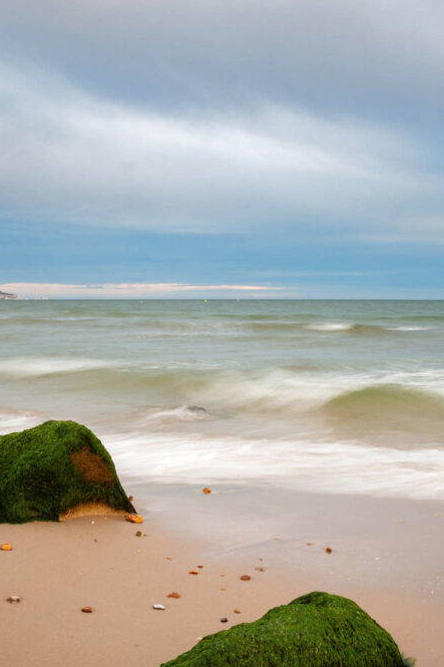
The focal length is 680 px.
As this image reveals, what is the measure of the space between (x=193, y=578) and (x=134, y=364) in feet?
52.7

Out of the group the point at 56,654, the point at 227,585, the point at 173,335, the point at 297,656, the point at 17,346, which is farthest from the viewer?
the point at 173,335

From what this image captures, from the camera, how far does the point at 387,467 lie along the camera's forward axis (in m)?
7.54

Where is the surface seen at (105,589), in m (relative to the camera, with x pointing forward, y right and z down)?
(3.83, -0.66, 1.47)

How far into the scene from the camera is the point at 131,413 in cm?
1191

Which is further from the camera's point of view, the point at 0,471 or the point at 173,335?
the point at 173,335

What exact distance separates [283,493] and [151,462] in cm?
208

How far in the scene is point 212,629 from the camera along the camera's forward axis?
3.34m

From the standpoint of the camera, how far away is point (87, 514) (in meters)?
5.15

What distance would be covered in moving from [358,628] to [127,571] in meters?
1.79

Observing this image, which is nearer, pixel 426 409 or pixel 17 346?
pixel 426 409

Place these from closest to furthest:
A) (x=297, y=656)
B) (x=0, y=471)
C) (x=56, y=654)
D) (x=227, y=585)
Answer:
(x=297, y=656) < (x=56, y=654) < (x=227, y=585) < (x=0, y=471)

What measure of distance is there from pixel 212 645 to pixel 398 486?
4.49 m

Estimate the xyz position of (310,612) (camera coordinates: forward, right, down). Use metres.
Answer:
(2.78, 0.37, 1.18)

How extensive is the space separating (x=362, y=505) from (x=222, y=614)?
2.68 m

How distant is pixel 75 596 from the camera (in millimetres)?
3722

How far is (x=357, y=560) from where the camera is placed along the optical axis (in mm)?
4466

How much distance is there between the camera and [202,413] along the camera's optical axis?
11655 mm

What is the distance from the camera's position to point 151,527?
5160 mm

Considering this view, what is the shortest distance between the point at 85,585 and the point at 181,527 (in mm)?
1422

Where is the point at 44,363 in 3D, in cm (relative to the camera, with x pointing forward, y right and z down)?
(2057, -527, 94)

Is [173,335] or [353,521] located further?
[173,335]

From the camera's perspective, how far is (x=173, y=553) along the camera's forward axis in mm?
4565
